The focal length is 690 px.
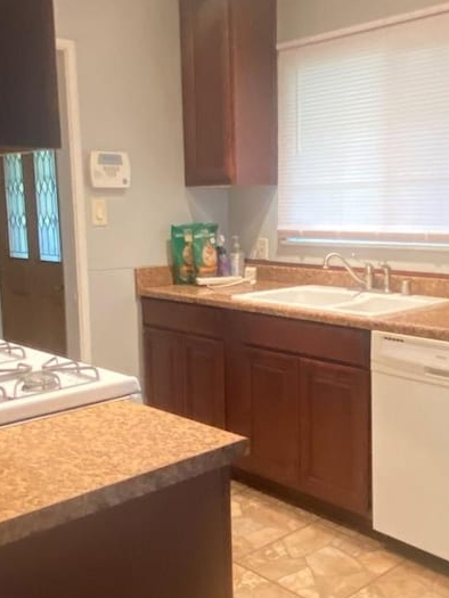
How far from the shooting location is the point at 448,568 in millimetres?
2377

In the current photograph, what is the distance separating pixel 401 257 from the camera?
304cm

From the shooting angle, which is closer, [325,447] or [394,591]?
[394,591]

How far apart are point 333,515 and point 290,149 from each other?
5.87ft

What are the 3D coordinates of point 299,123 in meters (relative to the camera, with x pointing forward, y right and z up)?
(3.41, 0.37, 0.87)

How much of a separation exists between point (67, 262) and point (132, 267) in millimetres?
315

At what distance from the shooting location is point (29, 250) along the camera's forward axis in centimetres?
428

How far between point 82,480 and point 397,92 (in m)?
2.47

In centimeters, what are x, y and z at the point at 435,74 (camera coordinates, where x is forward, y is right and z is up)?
(281, 88, 94)

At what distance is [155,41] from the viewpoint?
3471 millimetres

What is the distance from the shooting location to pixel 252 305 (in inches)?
114

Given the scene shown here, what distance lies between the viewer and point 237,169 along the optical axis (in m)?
3.36

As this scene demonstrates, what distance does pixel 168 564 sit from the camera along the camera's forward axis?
114cm

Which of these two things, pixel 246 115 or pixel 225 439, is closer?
pixel 225 439

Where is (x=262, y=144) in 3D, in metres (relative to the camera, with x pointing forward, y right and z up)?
(3.46, 0.19, 0.78)

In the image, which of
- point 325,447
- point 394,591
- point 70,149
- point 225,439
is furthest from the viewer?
point 70,149

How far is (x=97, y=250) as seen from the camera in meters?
3.37

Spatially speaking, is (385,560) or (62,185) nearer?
(385,560)

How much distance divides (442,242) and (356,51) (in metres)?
0.98

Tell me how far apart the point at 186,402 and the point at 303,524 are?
858 millimetres

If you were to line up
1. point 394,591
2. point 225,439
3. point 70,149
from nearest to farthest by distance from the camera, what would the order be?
point 225,439
point 394,591
point 70,149

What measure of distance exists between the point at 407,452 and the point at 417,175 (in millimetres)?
1236

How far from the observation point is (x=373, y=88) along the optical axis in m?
3.07
